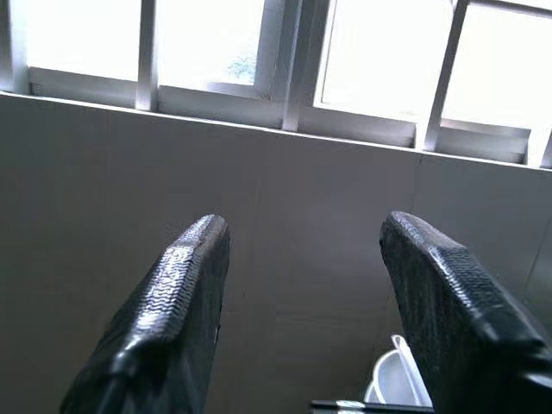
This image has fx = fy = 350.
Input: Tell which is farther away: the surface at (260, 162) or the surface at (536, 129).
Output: the surface at (536, 129)
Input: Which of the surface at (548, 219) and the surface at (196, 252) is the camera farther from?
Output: the surface at (548, 219)
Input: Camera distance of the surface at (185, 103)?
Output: approximately 18 inches
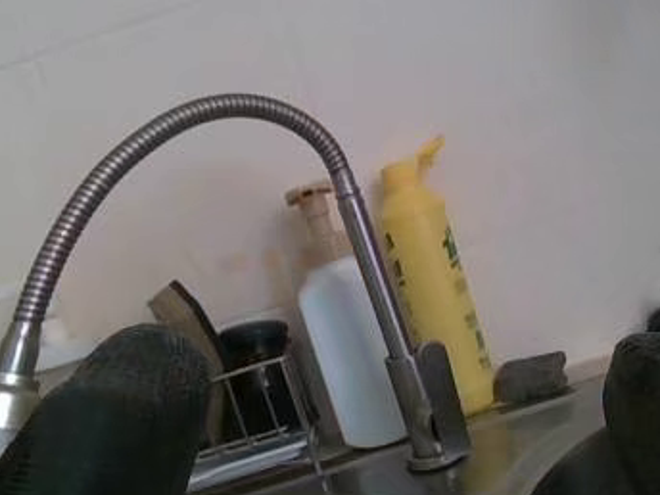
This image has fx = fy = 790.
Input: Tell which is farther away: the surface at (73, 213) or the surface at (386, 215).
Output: the surface at (386, 215)
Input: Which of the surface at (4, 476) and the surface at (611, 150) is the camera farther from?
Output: the surface at (611, 150)
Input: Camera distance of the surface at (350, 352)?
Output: approximately 21 inches
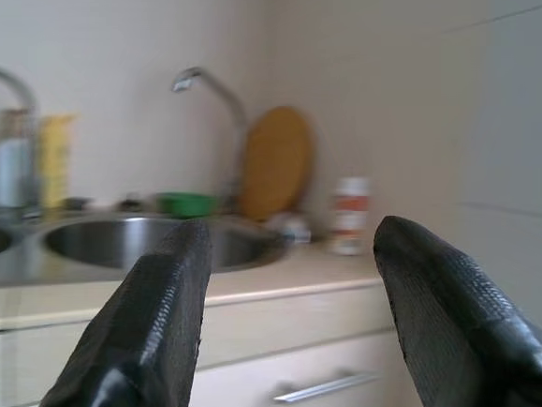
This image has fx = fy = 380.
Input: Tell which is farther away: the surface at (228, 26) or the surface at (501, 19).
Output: the surface at (228, 26)
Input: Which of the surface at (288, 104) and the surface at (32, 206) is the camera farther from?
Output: the surface at (288, 104)
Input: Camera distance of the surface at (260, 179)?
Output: approximately 35 inches
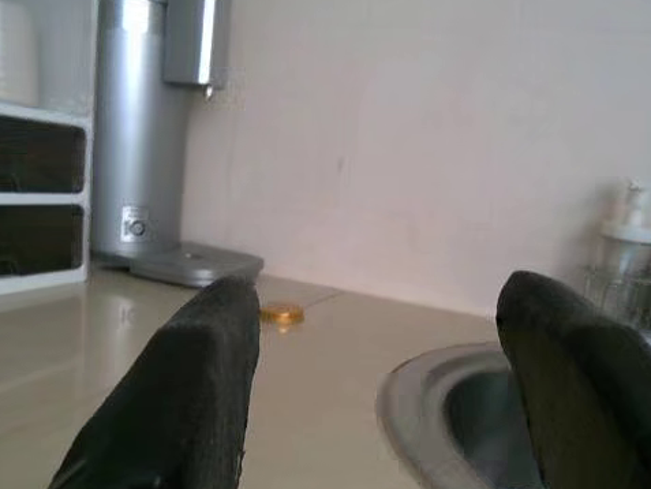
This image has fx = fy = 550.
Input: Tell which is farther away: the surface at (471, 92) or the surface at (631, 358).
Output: the surface at (471, 92)
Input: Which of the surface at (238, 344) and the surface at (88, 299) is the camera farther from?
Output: the surface at (88, 299)
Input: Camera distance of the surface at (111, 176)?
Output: approximately 27 inches
